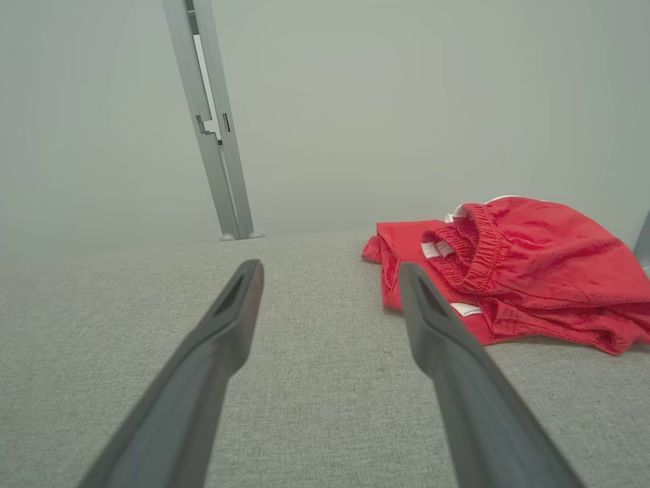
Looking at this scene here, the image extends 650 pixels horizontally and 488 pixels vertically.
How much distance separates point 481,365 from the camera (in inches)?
2.82

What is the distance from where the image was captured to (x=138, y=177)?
2.376 feet

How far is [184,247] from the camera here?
47.1cm

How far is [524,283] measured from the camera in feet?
0.877

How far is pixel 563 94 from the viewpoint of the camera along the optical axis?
0.674 m

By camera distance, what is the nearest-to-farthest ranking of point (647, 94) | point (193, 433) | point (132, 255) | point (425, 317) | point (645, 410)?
point (193, 433) → point (425, 317) → point (645, 410) → point (132, 255) → point (647, 94)

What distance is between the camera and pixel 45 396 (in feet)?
0.824

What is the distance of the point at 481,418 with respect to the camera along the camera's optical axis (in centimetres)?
6.3

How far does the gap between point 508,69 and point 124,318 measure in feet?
2.467

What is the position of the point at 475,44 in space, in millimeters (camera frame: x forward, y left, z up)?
(630, -277, 368)

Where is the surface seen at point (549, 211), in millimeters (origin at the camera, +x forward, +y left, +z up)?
(345, -223, 32)

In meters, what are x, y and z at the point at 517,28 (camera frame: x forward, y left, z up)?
(0.620, -0.351, 0.393)

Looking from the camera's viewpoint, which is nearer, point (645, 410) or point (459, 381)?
point (459, 381)

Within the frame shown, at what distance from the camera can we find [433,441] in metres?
0.212

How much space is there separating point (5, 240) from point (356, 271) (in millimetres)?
900

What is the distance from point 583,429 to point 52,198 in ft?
3.150

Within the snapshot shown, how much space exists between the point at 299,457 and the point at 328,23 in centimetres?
65.7

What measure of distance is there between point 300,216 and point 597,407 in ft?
2.055

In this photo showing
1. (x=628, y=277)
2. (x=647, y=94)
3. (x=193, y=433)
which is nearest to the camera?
(x=193, y=433)

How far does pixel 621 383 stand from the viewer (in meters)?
0.241

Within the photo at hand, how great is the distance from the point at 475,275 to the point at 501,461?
23.9 cm

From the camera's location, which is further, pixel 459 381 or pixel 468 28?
pixel 468 28

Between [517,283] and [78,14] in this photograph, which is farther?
[78,14]
